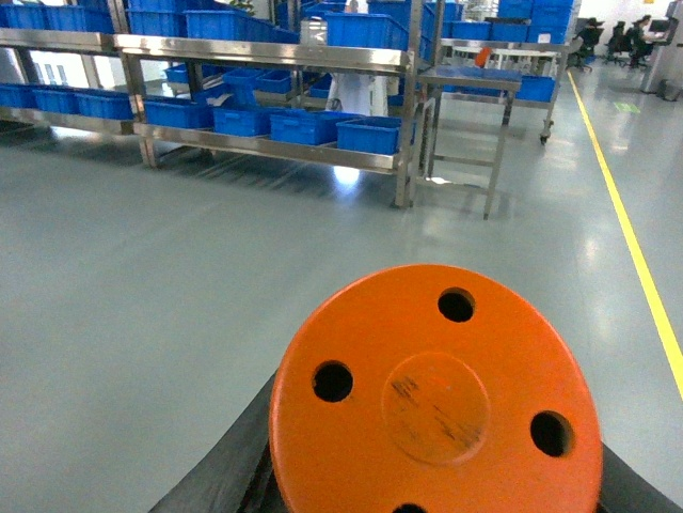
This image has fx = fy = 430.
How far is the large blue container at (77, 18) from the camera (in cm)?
268.1
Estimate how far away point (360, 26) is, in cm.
216.4
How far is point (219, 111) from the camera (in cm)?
278.8
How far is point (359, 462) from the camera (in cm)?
7.4
